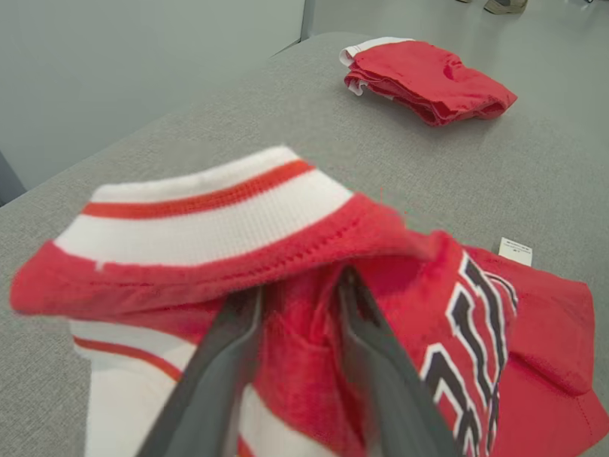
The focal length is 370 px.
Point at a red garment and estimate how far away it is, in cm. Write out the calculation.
Pixel: (409, 71)
Edges: (362, 51), (497, 115)
Span in the image = √((497 - 362)² + (115 - 51)²) = 149 px
True span ≈ 16.0 cm
Depth = focal length × true span / span in the image = 370 × 16.0 / 149 = 39.7 cm
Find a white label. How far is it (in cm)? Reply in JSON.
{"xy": [516, 251], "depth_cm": 30.1}
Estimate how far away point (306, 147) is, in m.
0.35
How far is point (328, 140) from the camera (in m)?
0.36
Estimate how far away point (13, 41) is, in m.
0.46
